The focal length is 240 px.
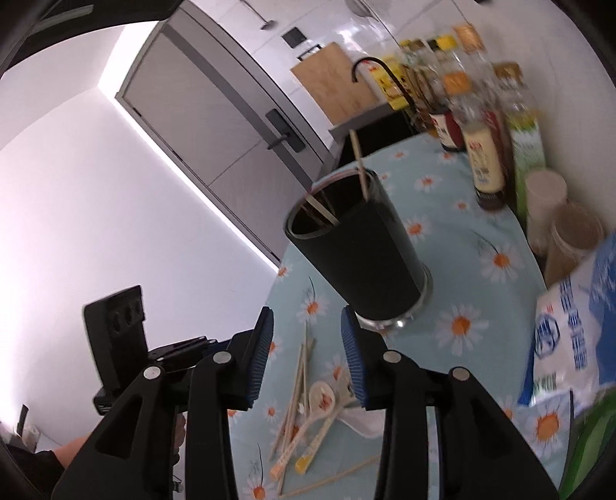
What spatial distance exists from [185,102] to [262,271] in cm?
140.3

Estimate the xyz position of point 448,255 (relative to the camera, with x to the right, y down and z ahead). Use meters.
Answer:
(0.194, 0.000, 0.279)

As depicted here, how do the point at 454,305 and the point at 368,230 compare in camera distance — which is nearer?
the point at 368,230

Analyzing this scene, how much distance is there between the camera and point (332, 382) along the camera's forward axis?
26.3cm

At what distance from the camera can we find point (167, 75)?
92.4 centimetres

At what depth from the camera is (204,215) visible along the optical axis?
1.60 metres

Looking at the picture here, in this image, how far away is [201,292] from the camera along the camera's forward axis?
1457mm

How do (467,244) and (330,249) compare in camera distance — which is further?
(467,244)

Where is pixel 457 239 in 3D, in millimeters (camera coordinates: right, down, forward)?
(215, -23, 284)

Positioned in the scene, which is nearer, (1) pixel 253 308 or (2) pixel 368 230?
(2) pixel 368 230

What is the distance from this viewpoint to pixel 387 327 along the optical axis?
0.27 m

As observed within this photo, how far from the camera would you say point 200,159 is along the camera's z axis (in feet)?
4.51

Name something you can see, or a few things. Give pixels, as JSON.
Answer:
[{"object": "blue-white bag", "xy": [569, 327]}]

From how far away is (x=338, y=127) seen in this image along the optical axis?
1.03 m

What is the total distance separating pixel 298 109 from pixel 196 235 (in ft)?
3.47

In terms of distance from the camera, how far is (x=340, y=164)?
2.570ft

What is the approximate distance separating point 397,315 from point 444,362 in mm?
83

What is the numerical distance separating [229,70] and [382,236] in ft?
4.16
